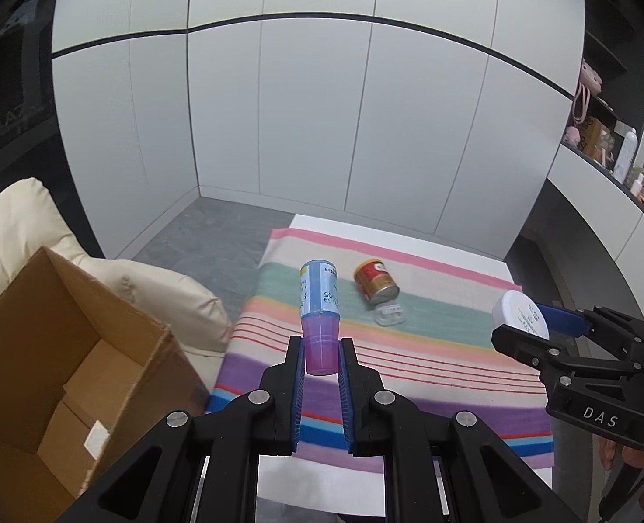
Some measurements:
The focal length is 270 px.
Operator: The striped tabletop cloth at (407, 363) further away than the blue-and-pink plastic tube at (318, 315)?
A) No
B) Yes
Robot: B) Yes
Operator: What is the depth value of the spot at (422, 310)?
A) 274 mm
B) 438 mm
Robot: B) 438 mm
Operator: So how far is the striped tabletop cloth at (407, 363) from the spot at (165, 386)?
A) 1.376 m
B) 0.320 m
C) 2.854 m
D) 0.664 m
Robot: B) 0.320 m
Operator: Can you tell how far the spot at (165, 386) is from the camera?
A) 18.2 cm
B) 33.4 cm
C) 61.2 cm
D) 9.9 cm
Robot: A) 18.2 cm
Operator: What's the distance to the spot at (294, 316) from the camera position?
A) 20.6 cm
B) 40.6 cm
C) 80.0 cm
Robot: B) 40.6 cm
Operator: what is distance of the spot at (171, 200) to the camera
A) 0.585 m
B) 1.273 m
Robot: B) 1.273 m
